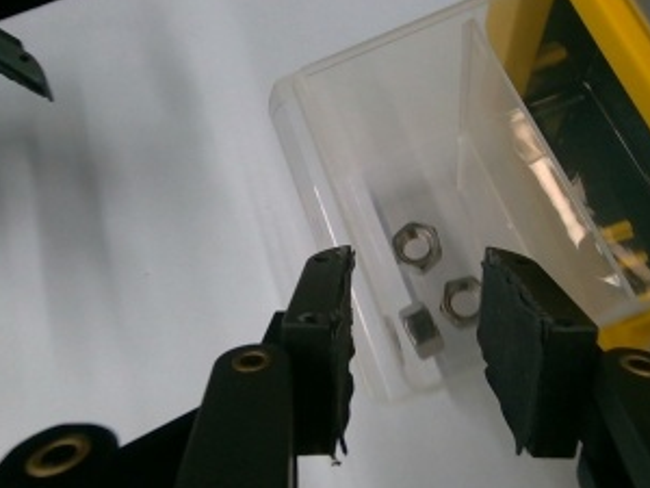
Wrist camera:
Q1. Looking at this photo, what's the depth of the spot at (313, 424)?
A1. Approximately 3.1 inches

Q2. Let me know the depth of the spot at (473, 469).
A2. Approximately 8.1 inches

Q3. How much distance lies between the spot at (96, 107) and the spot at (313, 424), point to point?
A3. Approximately 12.2 inches

